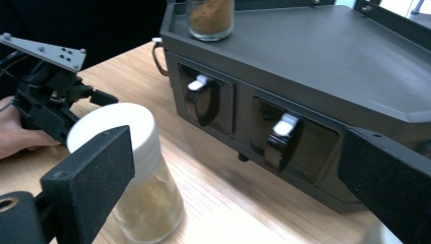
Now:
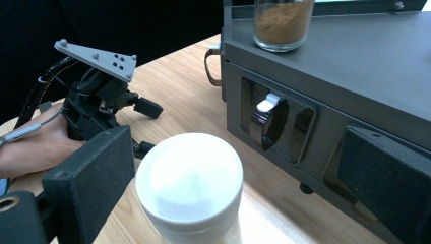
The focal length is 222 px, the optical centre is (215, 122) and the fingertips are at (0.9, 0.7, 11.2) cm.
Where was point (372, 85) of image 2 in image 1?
[276, 63]
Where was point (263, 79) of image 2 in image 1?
[194, 63]
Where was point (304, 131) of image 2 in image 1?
[228, 104]
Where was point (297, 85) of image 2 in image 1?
[218, 66]
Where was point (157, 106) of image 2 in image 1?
[112, 97]
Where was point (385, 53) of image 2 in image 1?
[300, 39]
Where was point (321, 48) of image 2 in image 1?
[247, 36]
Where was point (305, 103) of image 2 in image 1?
[225, 80]
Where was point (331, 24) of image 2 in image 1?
[261, 17]
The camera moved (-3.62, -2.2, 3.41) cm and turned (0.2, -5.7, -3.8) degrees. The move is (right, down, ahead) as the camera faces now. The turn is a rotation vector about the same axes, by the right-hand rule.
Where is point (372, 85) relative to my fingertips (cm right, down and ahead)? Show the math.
Match in image 1: (276, 63)
Lens distortion: small
Without the rotation = (276, 63) rotated by (-0.2, 5.7, 3.8) degrees = (304, 67)
Disparity in x = 304 - 372 = -68 px
Pixels from centre = 304 - 215 = 89 px
Depth = (focal length * move right - pixels from centre * move ahead) / disparity = (222 * (-3.62) - 89 * 3.41) / (-68) = (-803.64 - 303.49) / (-68) = -1107.13 / (-68) = 16.3 cm
Right of the camera: about 11.7 cm
Down from the camera: about -2.7 cm
From the fingertips = (right, down, depth) - fingertips = (11.7, -2.7, 16.3) - (0.9, 0.7, 11.2) = (10.8, -3.4, 5.1) cm
Would the fingertips close on that exact spot? no
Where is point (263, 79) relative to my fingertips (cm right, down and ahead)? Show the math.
Match in image 1: (194, 63)
Lens distortion: small
Without the rotation = (194, 63) rotated by (-0.2, 5.7, 3.8) degrees = (220, 64)
Disparity in x = 220 - 263 = -43 px
Pixels from centre = 220 - 215 = 5 px
Depth = (focal length * move right - pixels from centre * move ahead) / disparity = (222 * (-3.62) - 5 * 3.41) / (-43) = (-803.64 - 17.05) / (-43) = -820.69 / (-43) = 19.1 cm
Right of the camera = (x - centre x) * depth / focal length = (263 - 215) * 19.1 / 222 = 4.1 cm
Down from the camera = (y - centre y) * depth / focal length = (79 - 122) * 19.1 / 222 = -3.7 cm
From the fingertips = (right, down, depth) - fingertips = (4.1, -3.7, 19.1) - (0.9, 0.7, 11.2) = (3.2, -4.4, 7.9) cm
Would the fingertips close on that exact spot? no
